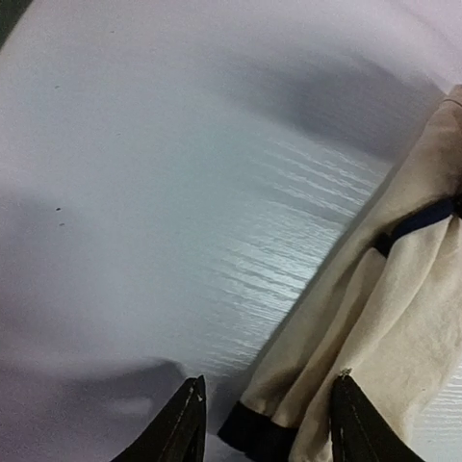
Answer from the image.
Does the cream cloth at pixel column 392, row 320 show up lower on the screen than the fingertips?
No

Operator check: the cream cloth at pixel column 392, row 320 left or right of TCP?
Right

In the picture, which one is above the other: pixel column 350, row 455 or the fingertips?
The fingertips

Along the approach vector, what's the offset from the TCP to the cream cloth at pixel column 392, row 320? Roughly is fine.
3 cm

